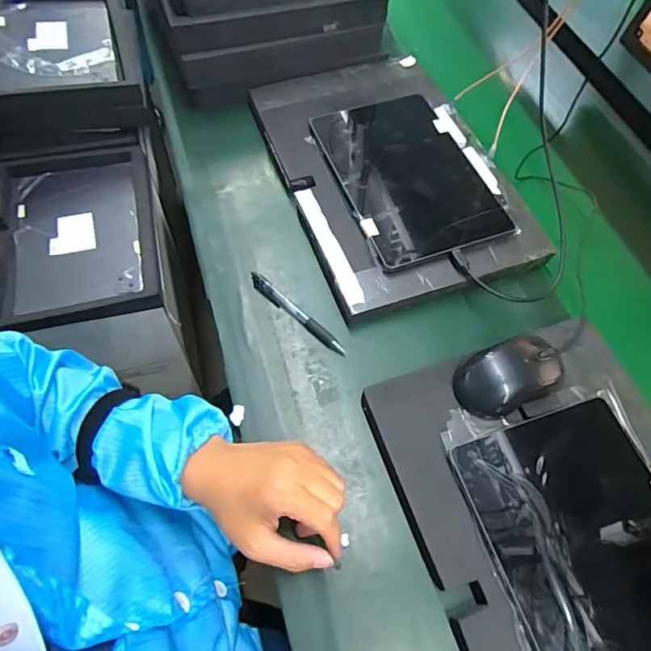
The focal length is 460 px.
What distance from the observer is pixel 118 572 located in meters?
0.367

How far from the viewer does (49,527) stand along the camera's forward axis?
311mm

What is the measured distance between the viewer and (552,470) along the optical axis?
41.9cm

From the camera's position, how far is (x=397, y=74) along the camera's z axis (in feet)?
2.192

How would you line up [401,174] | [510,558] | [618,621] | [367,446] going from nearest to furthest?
[510,558] < [367,446] < [401,174] < [618,621]

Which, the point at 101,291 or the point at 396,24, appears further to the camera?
the point at 396,24

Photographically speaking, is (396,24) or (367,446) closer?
(367,446)

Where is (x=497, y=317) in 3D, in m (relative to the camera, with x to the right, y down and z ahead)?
(0.201, -0.009, 0.536)

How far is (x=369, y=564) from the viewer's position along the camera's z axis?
40.6 cm

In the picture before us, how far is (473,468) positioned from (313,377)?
0.577 feet

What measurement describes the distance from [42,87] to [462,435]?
27.61 inches

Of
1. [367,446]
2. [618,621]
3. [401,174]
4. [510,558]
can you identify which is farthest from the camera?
[618,621]

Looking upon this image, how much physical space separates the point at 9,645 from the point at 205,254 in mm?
386

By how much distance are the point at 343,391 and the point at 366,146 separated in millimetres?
310

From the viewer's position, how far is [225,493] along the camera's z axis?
38.0 centimetres

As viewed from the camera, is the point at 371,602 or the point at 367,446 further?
the point at 367,446

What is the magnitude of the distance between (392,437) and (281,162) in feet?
1.199

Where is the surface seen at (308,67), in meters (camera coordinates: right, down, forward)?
(-0.023, -0.363, 0.647)

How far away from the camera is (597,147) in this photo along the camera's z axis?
31.41 inches

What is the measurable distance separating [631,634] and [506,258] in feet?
1.843

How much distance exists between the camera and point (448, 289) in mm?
520

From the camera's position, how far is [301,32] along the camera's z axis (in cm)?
61.4

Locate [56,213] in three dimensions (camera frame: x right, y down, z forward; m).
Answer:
(-0.388, -0.161, 0.664)
